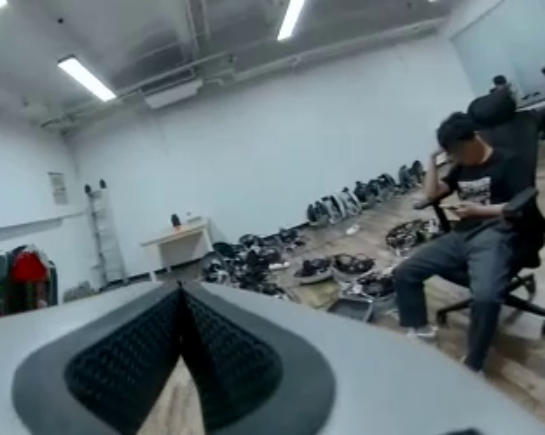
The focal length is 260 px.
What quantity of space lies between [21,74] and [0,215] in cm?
183.7

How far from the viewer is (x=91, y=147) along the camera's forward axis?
3907mm

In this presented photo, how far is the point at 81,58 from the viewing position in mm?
2350

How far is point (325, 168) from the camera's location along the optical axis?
479.6cm

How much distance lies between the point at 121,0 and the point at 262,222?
391.4cm

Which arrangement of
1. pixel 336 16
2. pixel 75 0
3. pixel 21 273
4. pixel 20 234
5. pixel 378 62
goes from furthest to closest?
pixel 378 62 > pixel 336 16 > pixel 20 234 > pixel 75 0 > pixel 21 273

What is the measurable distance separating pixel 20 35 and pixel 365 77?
5.569 m

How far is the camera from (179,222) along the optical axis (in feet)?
13.835

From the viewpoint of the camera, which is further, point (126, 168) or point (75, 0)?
point (126, 168)

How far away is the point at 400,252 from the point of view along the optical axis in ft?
9.083

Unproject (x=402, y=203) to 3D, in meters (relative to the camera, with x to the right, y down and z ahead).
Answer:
(2.036, -0.159, 4.229)

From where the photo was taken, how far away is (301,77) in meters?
4.545

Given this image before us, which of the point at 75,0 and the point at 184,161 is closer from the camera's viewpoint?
the point at 75,0

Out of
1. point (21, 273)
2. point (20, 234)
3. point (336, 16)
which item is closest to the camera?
point (21, 273)

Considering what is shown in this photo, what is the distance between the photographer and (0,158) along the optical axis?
6.694 ft

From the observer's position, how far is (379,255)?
9.500 feet

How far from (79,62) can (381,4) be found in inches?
212.36

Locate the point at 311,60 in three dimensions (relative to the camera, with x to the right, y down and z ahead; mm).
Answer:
(892, -2868, 4546)

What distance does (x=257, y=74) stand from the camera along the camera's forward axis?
13.386 ft

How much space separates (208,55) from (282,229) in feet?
10.432

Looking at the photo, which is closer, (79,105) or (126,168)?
(79,105)

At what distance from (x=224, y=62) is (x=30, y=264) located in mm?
4317

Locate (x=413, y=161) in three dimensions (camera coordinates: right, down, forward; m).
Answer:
(2.741, -0.954, 5.071)
